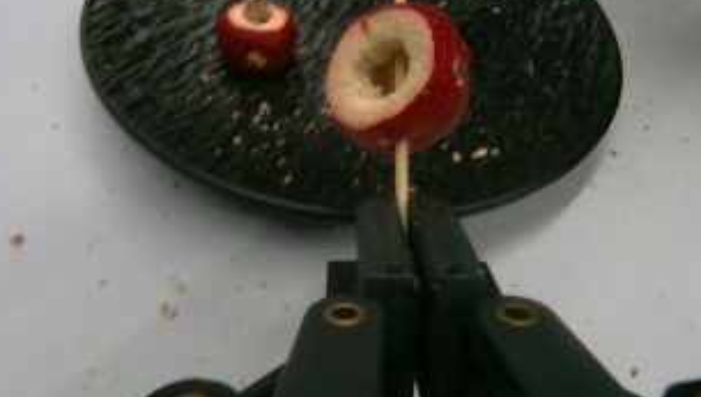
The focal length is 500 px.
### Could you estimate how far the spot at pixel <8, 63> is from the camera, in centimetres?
19.6 cm.

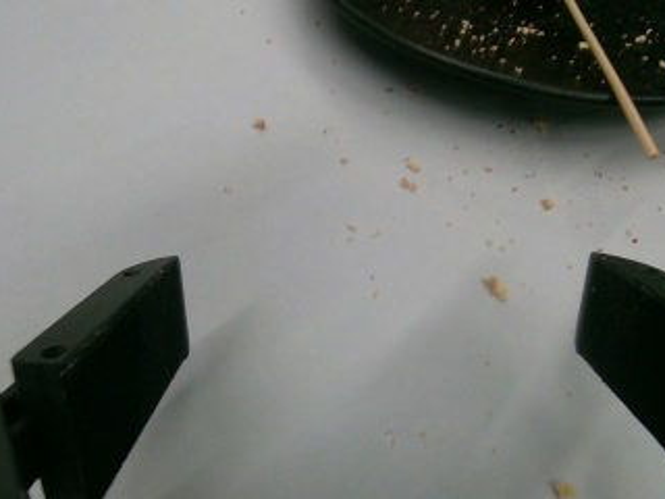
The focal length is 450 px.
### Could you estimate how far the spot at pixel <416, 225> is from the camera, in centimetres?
13.3 cm.

